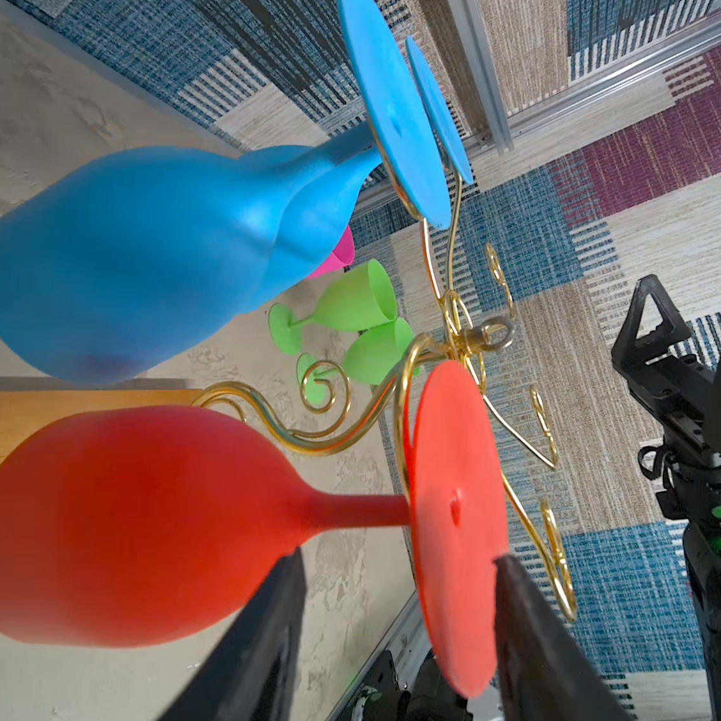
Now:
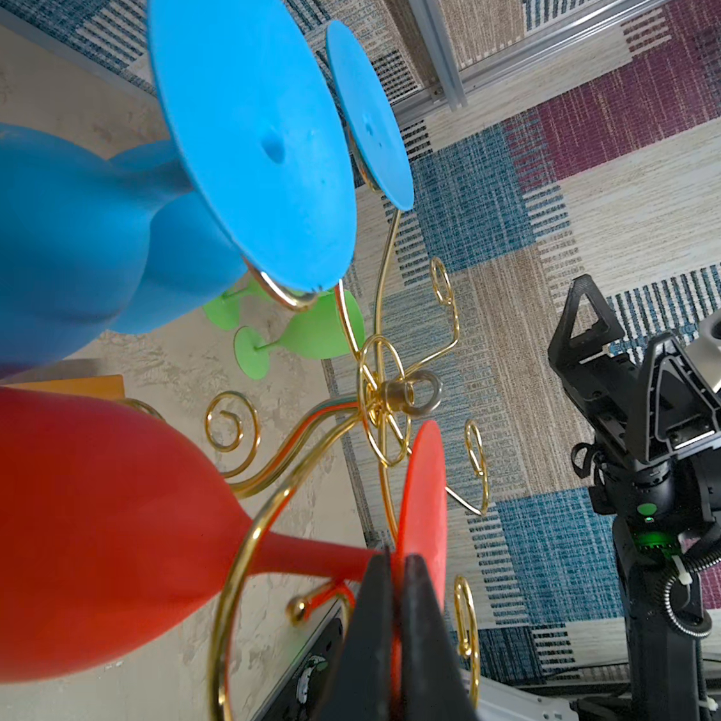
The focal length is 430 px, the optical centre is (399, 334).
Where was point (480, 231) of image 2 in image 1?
[527, 266]
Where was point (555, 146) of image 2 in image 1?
[600, 184]
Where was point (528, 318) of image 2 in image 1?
[577, 350]
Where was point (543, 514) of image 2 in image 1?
[598, 553]
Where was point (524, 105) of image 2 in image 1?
[569, 148]
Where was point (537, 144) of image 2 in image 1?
[583, 184]
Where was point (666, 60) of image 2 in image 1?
[710, 103]
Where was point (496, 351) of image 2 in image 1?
[544, 383]
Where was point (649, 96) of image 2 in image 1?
[693, 136]
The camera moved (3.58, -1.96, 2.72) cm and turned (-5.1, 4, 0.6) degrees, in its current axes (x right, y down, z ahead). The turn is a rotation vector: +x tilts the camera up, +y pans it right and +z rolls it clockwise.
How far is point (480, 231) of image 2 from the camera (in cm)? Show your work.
Same point in image 1: (527, 266)
Lens distortion: small
Without the rotation = (527, 266) rotated by (5.1, -4, -0.6) degrees = (496, 227)
Parallax in x = 496 - 480 = 16 px
Pixels from centre = 496 - 399 = 97 px
Depth = (focal length * move right - pixels from centre * move ahead) / parallax = (430 * 3.58 - 97 * 2.72) / 16 = (1539.4 - 263.84) / 16 = 1275.56 / 16 = 79.7 cm
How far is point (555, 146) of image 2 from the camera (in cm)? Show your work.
Same point in image 1: (600, 184)
Lens distortion: small, but non-square pixels can throw off triangulation
Depth ~ 74.1 cm
